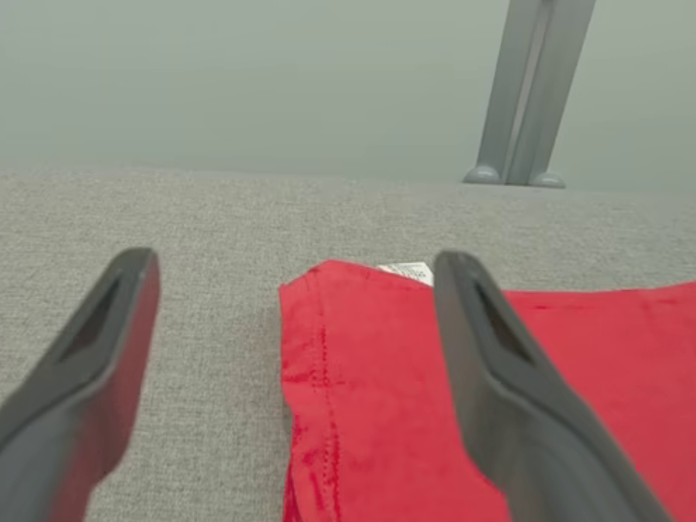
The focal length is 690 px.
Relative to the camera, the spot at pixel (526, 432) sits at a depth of 8.1cm.
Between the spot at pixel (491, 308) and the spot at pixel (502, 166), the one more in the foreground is the spot at pixel (491, 308).
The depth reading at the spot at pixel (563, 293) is 33.8cm.
